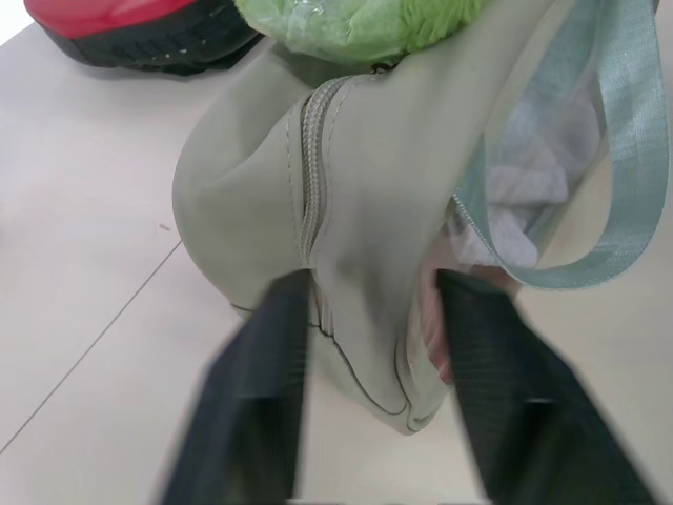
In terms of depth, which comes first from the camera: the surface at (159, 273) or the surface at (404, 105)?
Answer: surface at (404, 105)
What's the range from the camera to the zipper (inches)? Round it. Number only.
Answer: 4
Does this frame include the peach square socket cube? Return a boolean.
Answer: false
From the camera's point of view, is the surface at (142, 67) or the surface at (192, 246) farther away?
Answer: surface at (142, 67)
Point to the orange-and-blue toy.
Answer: orange-and-blue toy not found
